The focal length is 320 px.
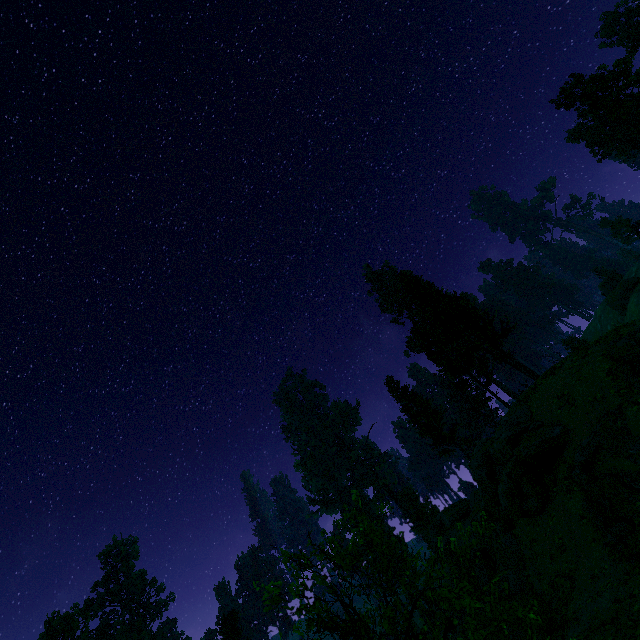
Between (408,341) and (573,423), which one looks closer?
(573,423)

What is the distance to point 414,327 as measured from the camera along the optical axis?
44.1 m

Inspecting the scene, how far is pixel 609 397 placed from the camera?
17453mm

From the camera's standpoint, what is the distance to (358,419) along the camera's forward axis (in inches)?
3000

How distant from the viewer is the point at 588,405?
18250 millimetres

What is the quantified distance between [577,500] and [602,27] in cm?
9432

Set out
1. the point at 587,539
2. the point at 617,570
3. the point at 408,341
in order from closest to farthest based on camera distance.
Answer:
the point at 617,570, the point at 587,539, the point at 408,341

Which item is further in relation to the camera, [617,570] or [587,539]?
[587,539]

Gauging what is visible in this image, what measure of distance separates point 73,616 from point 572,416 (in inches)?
3587

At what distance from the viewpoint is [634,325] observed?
19.2 m

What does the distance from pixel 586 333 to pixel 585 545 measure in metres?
71.4

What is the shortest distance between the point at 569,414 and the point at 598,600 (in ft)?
28.7

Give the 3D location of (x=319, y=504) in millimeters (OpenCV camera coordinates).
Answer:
(-123, 45548, 79000)

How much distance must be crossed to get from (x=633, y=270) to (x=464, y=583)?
74.4m

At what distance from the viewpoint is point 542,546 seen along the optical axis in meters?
20.5

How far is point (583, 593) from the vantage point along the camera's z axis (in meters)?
15.9

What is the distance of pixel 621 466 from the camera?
15.7m

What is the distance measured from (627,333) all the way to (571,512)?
425 inches

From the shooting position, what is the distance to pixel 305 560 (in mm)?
9109

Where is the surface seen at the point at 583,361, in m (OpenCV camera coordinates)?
(16.75, 2.64, 20.34)

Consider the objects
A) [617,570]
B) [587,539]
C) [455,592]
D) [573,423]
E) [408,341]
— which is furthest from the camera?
[408,341]

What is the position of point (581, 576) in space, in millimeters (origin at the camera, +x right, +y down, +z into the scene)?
(13445, 13188, 16453)
